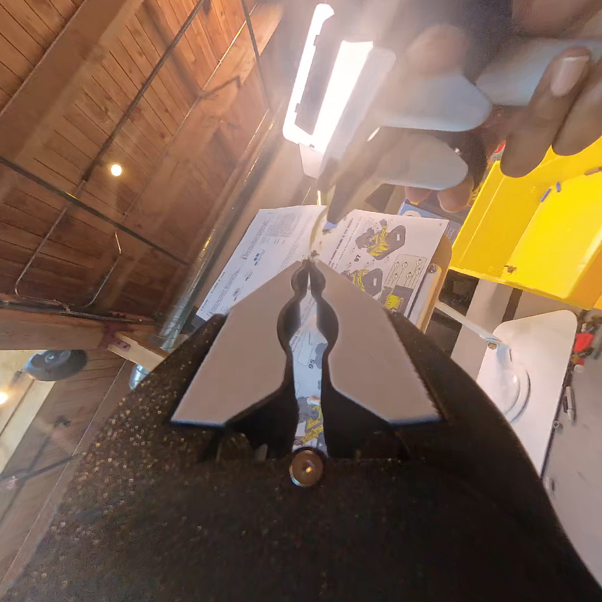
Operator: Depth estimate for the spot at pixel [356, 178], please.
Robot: 6.0 in
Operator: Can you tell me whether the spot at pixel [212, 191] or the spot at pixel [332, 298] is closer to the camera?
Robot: the spot at pixel [332, 298]
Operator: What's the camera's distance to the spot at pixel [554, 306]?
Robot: 13.7 in
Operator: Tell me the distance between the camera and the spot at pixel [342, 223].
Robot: 18.2 in
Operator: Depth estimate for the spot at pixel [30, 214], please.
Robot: 89.3 in
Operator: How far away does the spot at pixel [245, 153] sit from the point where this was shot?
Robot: 169.8 in
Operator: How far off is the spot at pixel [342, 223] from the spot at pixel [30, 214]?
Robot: 113.3 in
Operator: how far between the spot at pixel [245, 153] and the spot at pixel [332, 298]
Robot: 192.0 in
